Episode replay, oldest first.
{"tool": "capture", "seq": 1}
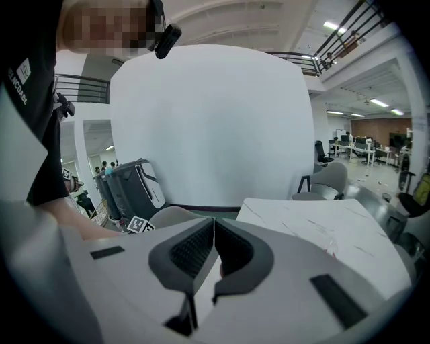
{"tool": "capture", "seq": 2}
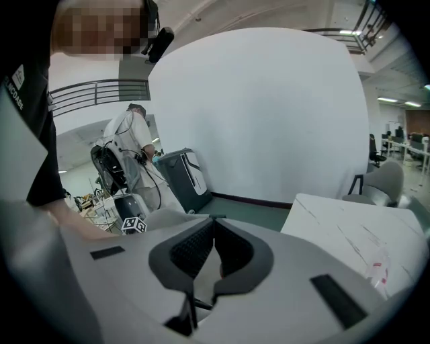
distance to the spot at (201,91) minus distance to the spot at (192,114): -0.27 m
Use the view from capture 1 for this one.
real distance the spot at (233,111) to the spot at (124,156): 2.48 m
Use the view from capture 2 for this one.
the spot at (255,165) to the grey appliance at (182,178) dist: 1.08 m
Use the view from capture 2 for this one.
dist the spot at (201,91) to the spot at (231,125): 0.79 m
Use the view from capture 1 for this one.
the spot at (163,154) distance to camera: 1.54 m
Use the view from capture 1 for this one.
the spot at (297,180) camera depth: 1.14 m
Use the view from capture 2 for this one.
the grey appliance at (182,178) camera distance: 1.50 m
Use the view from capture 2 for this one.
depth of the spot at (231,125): 1.30 m
